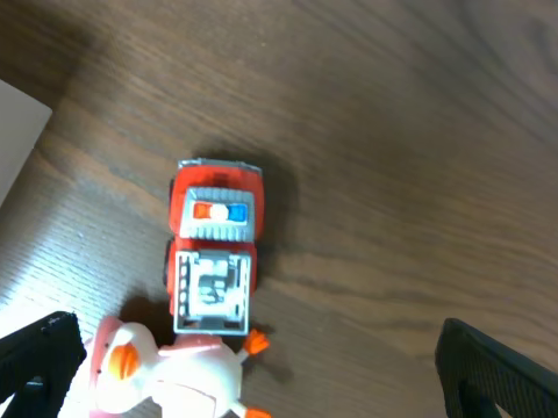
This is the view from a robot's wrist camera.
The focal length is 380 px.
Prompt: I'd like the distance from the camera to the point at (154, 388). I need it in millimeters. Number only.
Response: 224

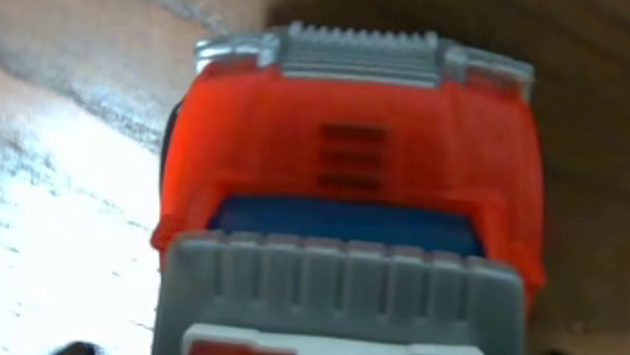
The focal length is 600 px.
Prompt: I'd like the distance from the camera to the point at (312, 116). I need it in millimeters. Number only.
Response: 78

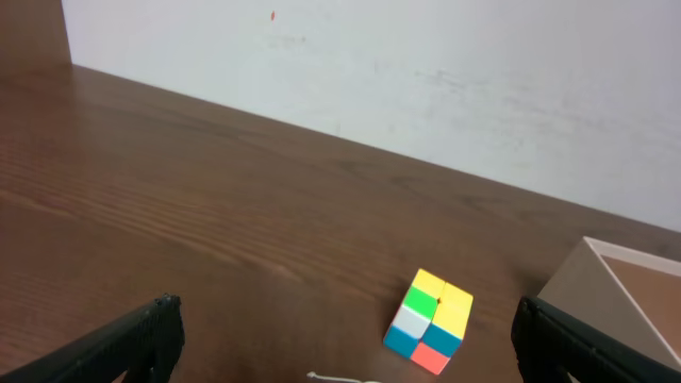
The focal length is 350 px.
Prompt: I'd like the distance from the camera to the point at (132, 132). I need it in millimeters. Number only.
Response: 476

